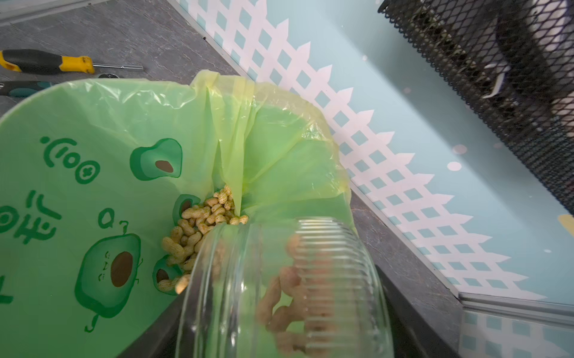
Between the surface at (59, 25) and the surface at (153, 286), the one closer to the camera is the surface at (153, 286).
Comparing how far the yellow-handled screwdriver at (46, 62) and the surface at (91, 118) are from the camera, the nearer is the surface at (91, 118).
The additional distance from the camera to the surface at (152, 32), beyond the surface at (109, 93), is thirty-two centimetres.
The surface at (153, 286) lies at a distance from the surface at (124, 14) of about fifty-three centimetres.
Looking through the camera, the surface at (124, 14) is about forty-three centimetres away.
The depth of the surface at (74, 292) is thirteen centimetres.
